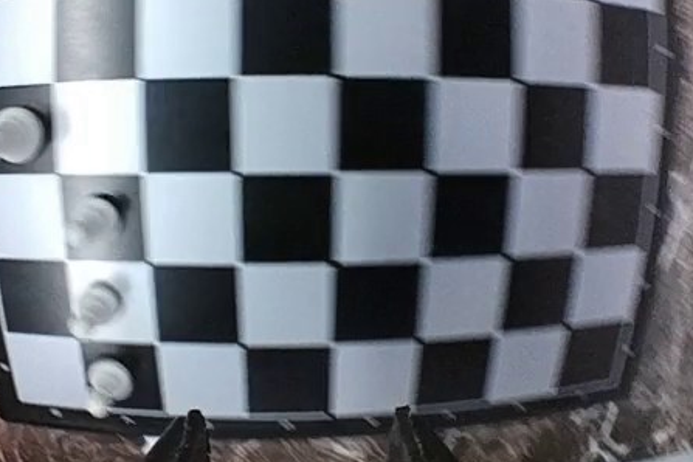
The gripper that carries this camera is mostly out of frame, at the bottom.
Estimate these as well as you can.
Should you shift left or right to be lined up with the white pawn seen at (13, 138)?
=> left
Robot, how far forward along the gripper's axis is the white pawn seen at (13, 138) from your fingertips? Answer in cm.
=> 8.0cm
